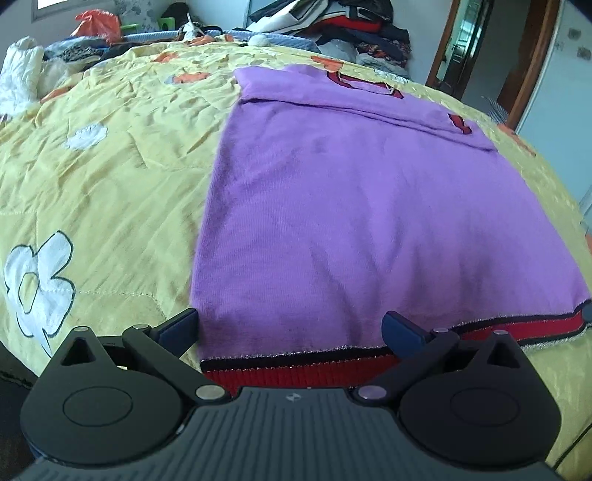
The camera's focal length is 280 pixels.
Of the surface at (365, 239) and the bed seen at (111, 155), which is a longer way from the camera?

The more distant is the bed seen at (111, 155).

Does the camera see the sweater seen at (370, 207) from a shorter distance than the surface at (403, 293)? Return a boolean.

false

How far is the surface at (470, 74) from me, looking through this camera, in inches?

I'd say 109 in.

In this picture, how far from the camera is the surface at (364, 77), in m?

Maybe 0.56 m.

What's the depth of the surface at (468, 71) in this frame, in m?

About 2.79 m from the camera.

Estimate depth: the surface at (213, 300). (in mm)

The camera is 150 mm from the surface at (213, 300).

